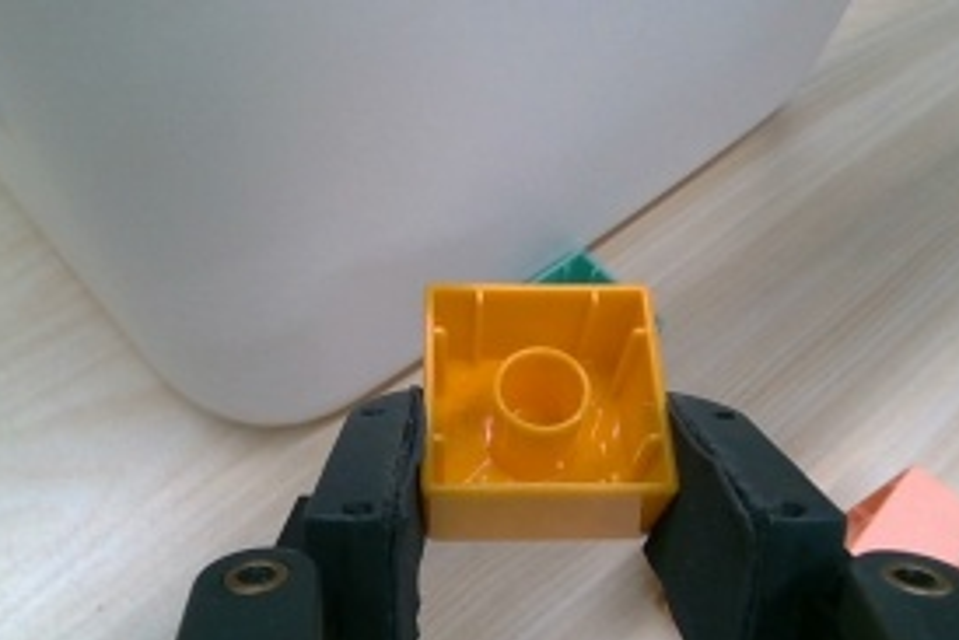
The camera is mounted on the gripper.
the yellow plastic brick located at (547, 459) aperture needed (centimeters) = 2.9
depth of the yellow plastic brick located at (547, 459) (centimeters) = 9.3
